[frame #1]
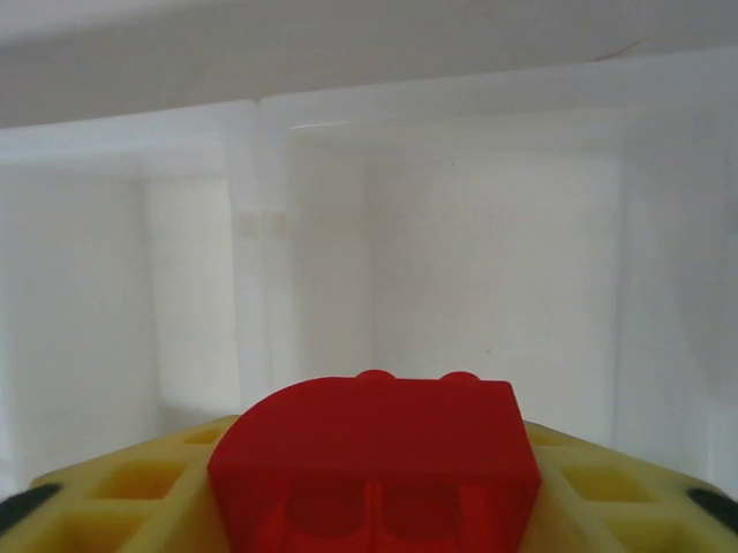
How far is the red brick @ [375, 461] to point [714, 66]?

11.1 cm

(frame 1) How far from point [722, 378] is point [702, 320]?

2.3 cm

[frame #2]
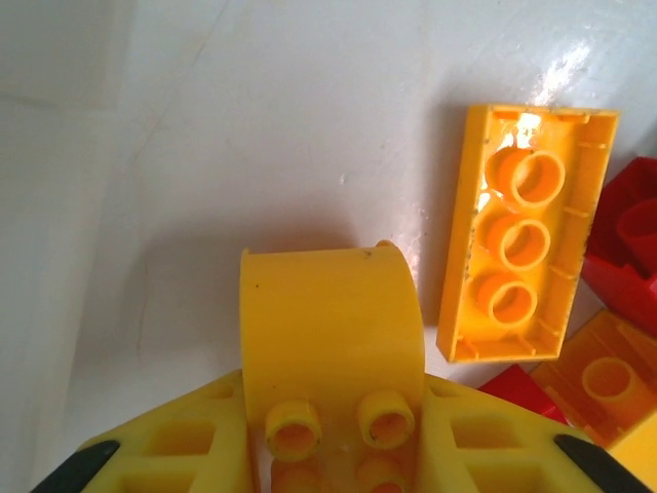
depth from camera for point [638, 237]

9.1 cm

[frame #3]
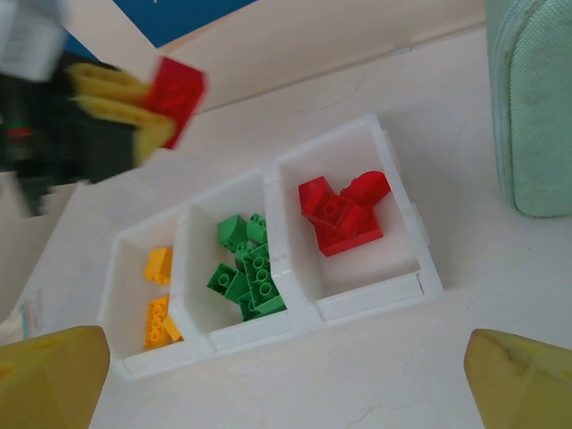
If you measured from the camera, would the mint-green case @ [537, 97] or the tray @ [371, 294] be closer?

the mint-green case

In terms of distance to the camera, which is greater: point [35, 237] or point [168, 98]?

point [35, 237]

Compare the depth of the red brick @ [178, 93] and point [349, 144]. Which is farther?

point [349, 144]

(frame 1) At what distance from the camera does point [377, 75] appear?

18.9 cm

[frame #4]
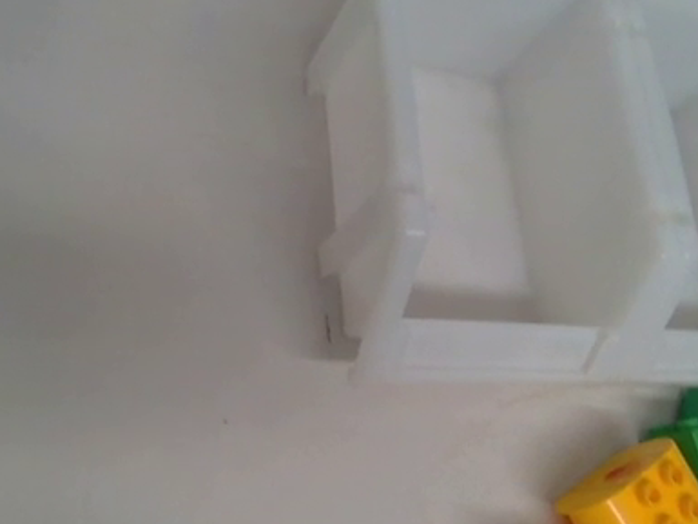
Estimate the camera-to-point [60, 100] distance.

28.8 cm

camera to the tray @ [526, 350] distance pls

28.6 cm

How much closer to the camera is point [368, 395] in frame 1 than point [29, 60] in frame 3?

9.4 cm

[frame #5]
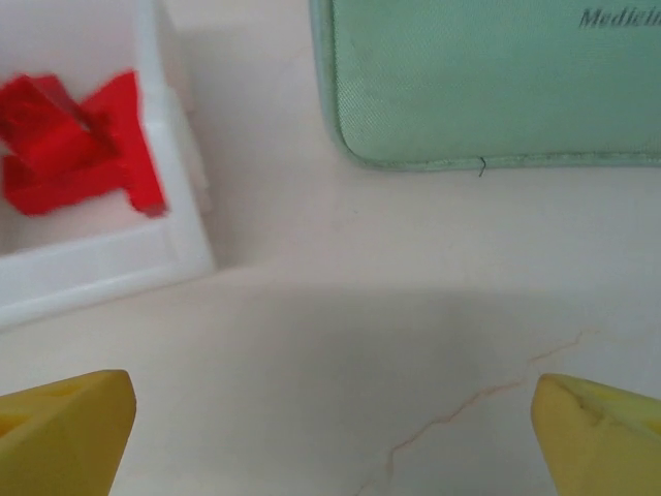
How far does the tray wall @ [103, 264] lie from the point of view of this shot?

16.7 cm

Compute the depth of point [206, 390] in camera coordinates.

17.6 cm

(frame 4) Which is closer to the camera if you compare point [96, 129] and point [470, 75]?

point [96, 129]

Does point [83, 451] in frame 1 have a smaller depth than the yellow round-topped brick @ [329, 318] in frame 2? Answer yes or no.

no

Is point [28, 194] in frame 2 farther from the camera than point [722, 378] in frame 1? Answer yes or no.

no

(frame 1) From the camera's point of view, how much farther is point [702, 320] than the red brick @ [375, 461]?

10.6 cm

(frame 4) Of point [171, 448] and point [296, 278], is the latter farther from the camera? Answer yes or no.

yes

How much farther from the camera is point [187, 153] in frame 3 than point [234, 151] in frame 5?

38.4 cm

